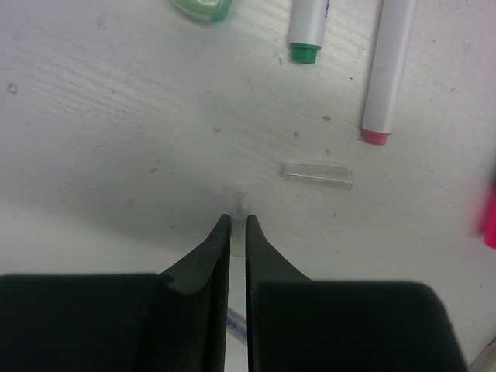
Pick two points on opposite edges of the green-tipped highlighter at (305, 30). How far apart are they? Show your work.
Physical span ≈ 1.4 cm
Endpoints: (289, 29), (324, 33)
Span in pixels = √((324 − 289)² + (33 − 29)²) = 35 px
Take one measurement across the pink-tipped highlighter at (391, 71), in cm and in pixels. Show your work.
Physical span ≈ 1.3 cm
Endpoints: (372, 68), (402, 74)
Span in pixels = √((402 − 372)² + (74 − 68)²) = 31 px
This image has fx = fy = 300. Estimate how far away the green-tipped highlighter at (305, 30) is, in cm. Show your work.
Distance = focal length × physical span ÷ span in pixels = 300 × 1.4 ÷ 35 = 12.0 cm
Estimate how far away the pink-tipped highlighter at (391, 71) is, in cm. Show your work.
Distance = focal length × physical span ÷ span in pixels = 300 × 1.3 ÷ 31 = 12.6 cm
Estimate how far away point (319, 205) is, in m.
0.158
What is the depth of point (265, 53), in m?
0.126
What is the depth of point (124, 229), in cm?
15.5
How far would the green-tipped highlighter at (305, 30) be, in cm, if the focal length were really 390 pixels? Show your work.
Distance = focal length × physical span ÷ span in pixels = 390 × 1.4 ÷ 35 = 15.6 cm
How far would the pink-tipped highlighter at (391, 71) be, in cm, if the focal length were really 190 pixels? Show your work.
Distance = focal length × physical span ÷ span in pixels = 190 × 1.3 ÷ 31 = 8.0 cm
